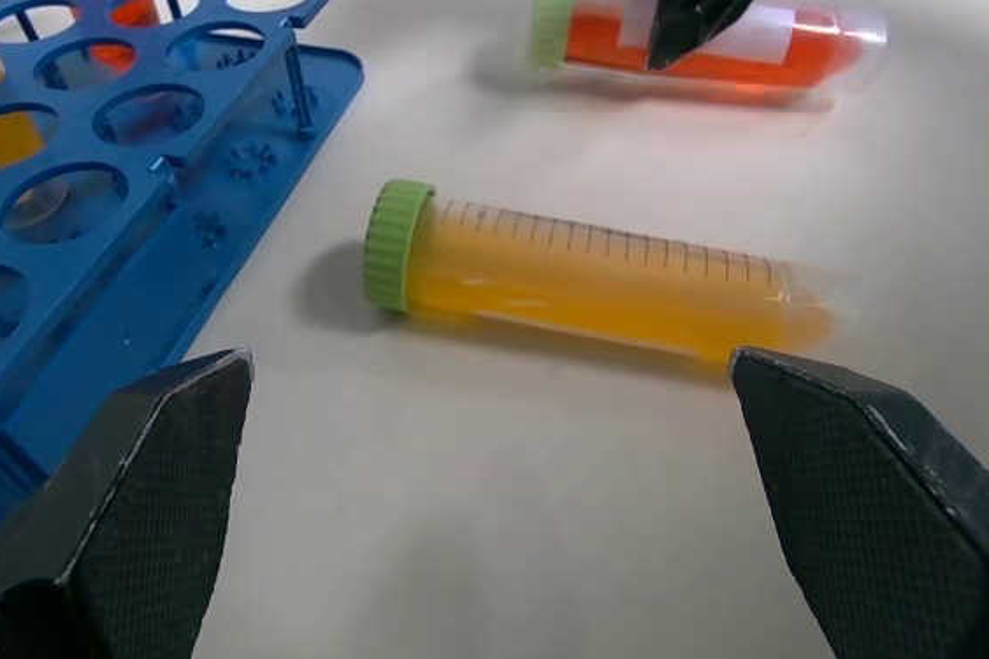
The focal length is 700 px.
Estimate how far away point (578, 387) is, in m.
0.171
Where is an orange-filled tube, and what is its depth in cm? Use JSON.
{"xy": [592, 20], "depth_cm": 23.7}
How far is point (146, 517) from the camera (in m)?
0.066
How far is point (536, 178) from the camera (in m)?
0.221
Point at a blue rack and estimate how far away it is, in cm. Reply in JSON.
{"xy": [50, 278], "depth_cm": 13.7}
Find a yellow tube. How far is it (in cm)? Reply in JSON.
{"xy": [445, 260], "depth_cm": 17.2}
